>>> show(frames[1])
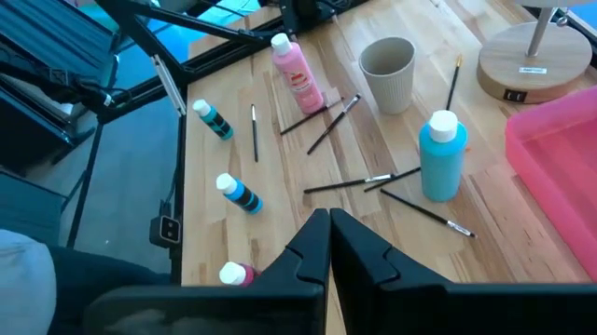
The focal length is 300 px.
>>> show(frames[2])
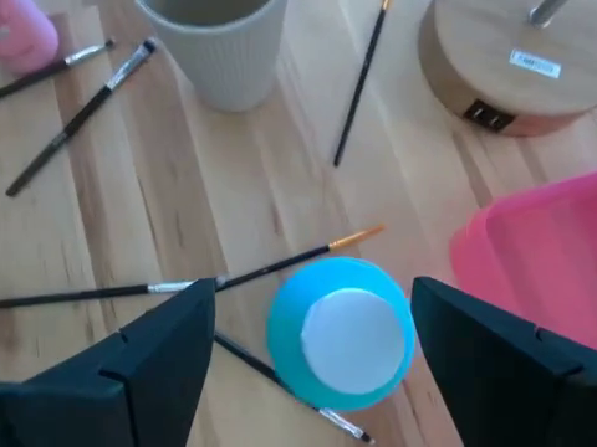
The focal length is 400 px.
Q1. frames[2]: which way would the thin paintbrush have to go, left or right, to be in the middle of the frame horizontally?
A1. right

